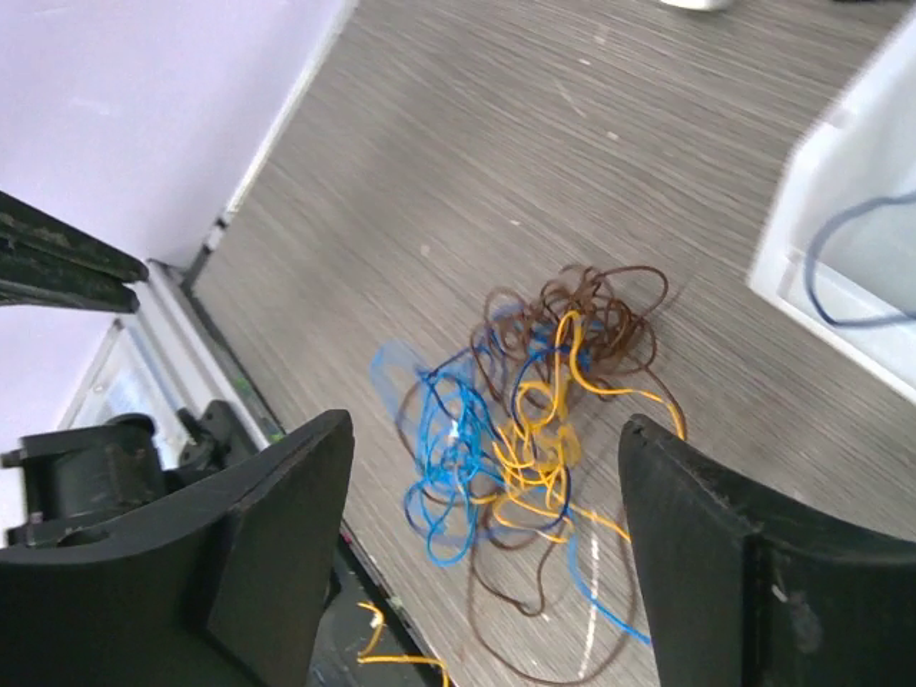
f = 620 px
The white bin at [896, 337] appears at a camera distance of 21.3 cm.
